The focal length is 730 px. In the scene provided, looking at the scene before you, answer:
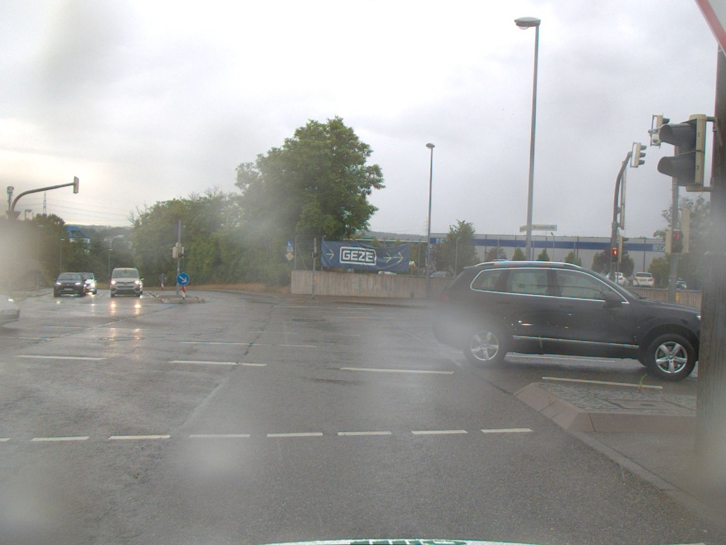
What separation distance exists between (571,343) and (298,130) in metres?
39.7

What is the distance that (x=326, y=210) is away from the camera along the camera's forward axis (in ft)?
166

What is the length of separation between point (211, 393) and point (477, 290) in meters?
4.98

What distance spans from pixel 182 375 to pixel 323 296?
106 ft

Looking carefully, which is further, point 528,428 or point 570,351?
point 570,351

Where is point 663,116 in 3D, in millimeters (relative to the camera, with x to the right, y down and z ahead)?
(2659, -1318, 6454)

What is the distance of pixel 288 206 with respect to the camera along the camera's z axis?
2147 inches

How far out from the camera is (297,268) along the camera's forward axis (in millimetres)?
48913

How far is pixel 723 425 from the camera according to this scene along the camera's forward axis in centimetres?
628

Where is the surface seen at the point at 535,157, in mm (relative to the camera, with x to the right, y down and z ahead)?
(4668, -2961, 19806)

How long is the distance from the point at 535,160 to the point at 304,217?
29600mm

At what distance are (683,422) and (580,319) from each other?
440 centimetres

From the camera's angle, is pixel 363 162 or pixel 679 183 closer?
pixel 679 183

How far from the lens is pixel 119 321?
22.9m

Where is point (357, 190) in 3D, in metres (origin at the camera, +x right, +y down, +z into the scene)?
(-0.35, -5.18, 48.56)

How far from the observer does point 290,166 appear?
49184 mm

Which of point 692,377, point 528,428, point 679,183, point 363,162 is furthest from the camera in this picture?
point 363,162

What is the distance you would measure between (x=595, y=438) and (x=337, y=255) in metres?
37.9

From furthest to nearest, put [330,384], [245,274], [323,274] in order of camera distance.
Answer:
[245,274] → [323,274] → [330,384]

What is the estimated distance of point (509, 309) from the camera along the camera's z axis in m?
12.0

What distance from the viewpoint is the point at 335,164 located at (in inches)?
1891

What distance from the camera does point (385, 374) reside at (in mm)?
11162
